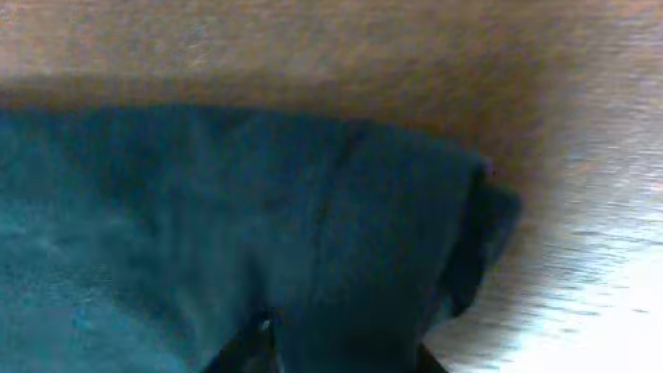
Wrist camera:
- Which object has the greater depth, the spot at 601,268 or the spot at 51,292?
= spot at 51,292
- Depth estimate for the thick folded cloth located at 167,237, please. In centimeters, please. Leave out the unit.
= 10.0
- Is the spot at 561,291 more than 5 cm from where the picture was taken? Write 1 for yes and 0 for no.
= 1
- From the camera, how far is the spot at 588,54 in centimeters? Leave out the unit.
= 7.5
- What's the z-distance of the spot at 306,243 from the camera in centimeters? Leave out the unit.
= 8.9
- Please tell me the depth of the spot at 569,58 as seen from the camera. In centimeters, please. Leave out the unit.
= 7.6
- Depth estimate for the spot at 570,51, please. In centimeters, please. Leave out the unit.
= 7.5
